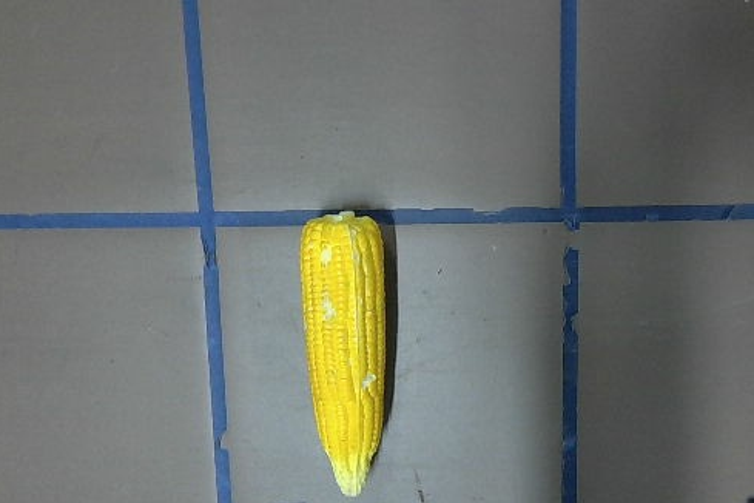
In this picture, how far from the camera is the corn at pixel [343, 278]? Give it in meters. approx. 0.427 meters
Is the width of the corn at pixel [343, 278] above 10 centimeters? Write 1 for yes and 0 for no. 0
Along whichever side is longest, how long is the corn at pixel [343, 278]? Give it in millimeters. approx. 189 millimeters
